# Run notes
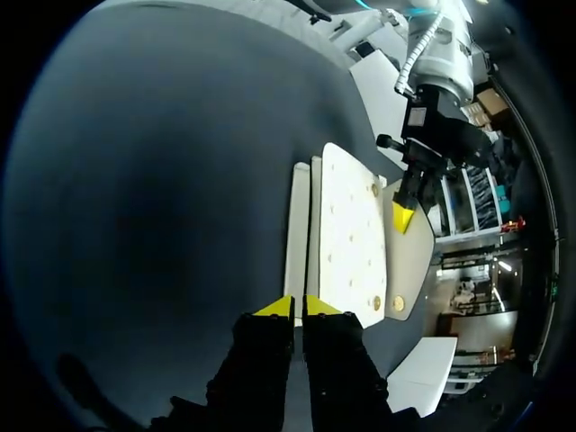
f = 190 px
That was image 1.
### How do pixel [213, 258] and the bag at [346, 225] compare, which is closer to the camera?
Pixel [213, 258]

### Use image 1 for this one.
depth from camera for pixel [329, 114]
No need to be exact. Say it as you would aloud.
Three hundred twenty-two millimetres

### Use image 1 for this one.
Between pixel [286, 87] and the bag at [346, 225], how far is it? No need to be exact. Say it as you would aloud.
Two hundred fifty-two millimetres

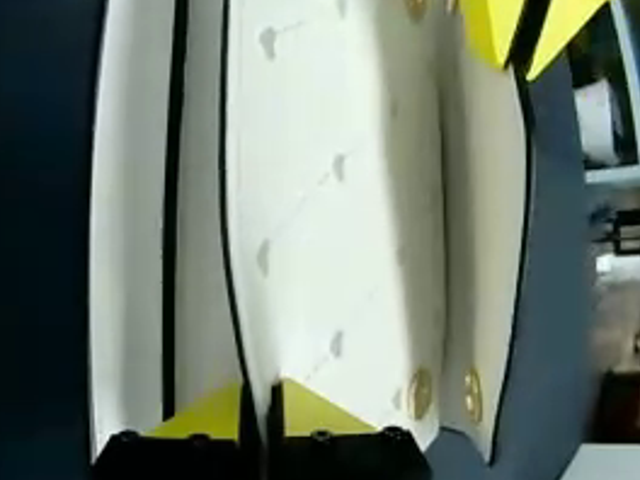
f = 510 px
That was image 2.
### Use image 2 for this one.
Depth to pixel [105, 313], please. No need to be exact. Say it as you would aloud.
One hundred thirty-two millimetres

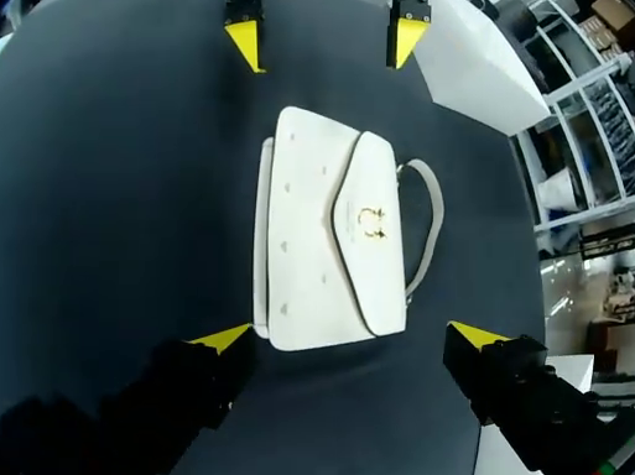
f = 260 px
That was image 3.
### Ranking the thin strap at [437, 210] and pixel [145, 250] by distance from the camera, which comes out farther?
The thin strap at [437, 210]

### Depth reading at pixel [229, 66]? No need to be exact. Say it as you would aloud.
Two hundred sixty-five millimetres

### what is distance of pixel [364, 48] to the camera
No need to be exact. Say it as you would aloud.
Three hundred sixty-three millimetres

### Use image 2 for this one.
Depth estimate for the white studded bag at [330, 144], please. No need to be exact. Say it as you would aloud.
One hundred thirty-four millimetres

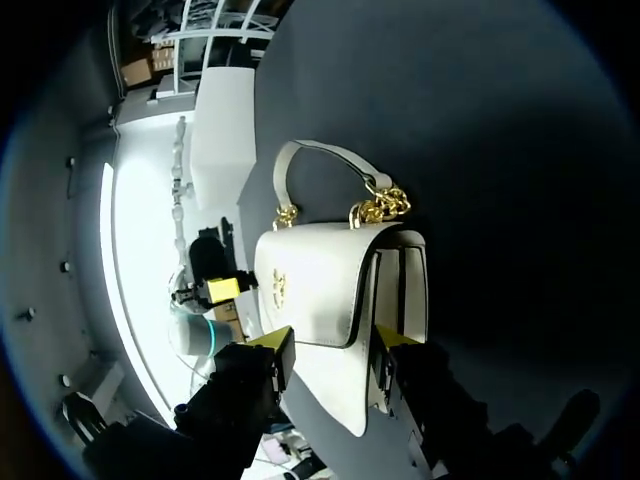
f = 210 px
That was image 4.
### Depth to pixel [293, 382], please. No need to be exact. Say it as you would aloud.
Four hundred fifty-eight millimetres

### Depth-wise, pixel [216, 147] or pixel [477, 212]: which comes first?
Pixel [477, 212]

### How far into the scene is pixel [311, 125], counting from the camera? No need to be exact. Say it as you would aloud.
Two hundred millimetres

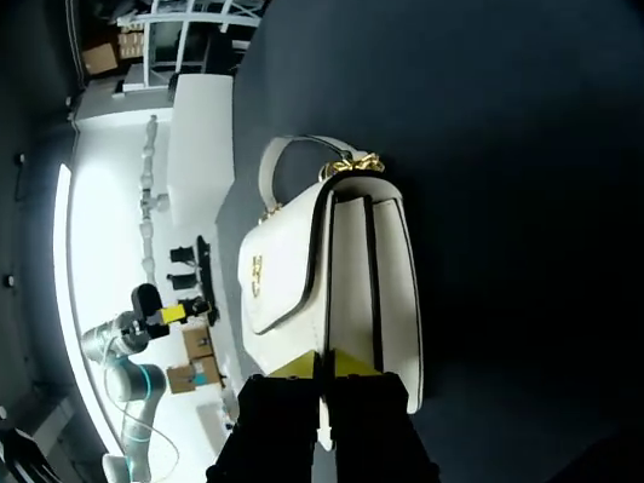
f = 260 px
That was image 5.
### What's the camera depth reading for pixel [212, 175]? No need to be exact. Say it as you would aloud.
Four hundred eighty-five millimetres

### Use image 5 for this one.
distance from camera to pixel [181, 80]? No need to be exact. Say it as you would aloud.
Four hundred fifty-eight millimetres

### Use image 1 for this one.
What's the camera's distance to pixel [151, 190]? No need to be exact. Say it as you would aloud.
One hundred thirty millimetres

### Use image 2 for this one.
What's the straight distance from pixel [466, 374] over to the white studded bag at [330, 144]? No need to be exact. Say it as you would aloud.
One hundred seven millimetres

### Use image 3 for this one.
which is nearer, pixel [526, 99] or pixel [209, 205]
Pixel [209, 205]

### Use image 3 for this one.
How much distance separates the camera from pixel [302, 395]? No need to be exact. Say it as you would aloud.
Two hundred twenty-three millimetres

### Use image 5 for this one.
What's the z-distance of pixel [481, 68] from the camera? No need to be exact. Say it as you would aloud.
Eighty-five millimetres

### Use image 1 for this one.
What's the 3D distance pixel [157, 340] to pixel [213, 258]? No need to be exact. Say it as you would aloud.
Ninety-seven millimetres

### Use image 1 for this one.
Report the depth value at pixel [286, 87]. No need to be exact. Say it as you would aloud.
Two hundred sixty-three millimetres

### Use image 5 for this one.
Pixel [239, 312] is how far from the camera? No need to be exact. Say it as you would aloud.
Five hundred seventy-five millimetres

